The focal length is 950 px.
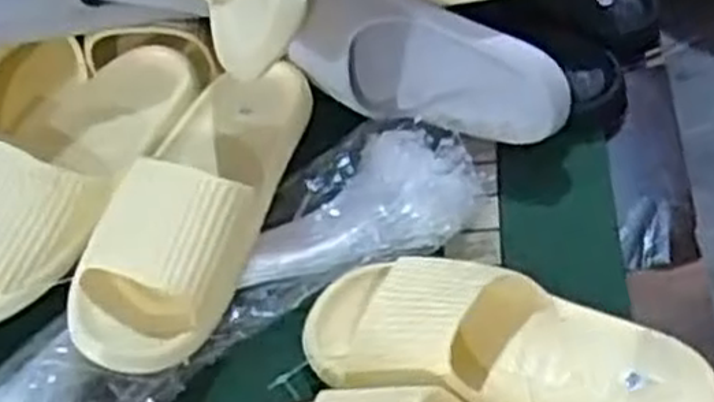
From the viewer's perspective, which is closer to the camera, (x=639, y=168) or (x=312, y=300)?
(x=312, y=300)

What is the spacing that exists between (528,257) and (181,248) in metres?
0.239

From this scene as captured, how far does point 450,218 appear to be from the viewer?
0.654 metres

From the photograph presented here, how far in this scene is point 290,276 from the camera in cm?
66.2

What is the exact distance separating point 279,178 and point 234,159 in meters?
0.038

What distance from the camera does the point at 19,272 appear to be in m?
0.670

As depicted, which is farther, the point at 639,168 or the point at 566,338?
the point at 639,168

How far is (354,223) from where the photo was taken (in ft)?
2.193

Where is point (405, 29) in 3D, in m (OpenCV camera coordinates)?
(0.036, -0.126, 0.687)

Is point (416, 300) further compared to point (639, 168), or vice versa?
point (639, 168)

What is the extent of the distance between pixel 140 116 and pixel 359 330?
252mm

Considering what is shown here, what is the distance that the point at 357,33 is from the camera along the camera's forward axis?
67.9 cm

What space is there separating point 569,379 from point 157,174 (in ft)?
0.965

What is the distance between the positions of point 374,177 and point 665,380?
0.236 meters

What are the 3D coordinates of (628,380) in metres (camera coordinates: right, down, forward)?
(0.164, 0.107, 0.581)

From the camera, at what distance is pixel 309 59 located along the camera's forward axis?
0.707 meters

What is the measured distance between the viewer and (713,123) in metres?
1.605

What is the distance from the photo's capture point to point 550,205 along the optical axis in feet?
2.284

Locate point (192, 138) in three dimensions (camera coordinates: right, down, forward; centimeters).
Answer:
(-12.3, -4.8, 71.8)

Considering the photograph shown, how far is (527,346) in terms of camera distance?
60.2 centimetres

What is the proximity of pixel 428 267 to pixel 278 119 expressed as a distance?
18.4 centimetres
